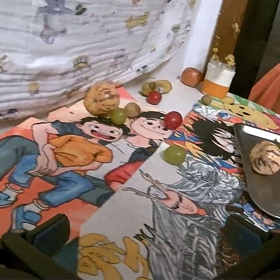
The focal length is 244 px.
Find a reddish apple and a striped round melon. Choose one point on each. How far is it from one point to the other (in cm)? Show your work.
Reddish apple: pixel (192, 76), depth ≈ 70.3 cm
Striped round melon: pixel (265, 157), depth ≈ 32.3 cm
Offset in the image plane ≈ 24.8 cm
Depth offset = 70.3 - 32.3 = 38.0 cm
Distance = √(offset in the image plane² + depth offset²) = √(24.8² + 38.0²) = 45.4 cm
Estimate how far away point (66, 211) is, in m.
0.194
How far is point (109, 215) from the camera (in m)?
0.201
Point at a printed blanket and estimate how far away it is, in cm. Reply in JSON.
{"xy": [30, 12], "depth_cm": 19.3}
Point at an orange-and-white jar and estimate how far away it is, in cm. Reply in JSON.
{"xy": [219, 79], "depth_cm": 64.7}
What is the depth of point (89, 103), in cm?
36.4
